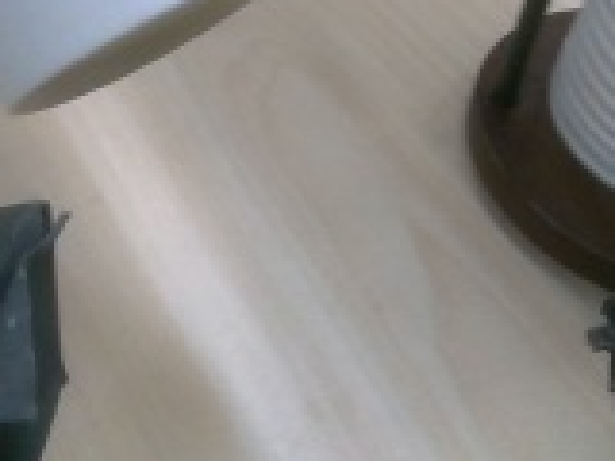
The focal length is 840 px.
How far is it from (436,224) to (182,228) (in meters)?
0.07

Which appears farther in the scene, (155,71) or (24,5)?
(155,71)

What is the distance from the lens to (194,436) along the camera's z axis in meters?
0.18

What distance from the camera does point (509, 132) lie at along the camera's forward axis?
0.766 feet

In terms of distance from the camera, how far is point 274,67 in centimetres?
25.6

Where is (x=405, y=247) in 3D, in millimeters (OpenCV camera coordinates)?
(25, 4, 221)

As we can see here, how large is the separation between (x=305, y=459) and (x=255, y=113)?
0.341 feet

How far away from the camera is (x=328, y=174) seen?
23.3 cm

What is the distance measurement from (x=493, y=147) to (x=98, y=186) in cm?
10.8

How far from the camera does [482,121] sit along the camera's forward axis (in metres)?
0.24

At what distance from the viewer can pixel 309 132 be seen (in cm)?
24.1

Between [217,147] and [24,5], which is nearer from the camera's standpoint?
[24,5]

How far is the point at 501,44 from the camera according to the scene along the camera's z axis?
253mm

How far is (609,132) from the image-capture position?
0.21 m

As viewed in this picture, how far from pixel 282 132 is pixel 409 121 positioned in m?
0.04

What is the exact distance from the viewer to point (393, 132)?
24.5cm

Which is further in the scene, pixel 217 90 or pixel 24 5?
pixel 217 90

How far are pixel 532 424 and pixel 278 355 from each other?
0.196 ft

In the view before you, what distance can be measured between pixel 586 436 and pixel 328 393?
0.06 metres

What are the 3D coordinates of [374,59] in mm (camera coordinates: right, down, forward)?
(21, -54, 263)

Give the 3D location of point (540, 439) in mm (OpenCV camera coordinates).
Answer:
(52, 47, 193)
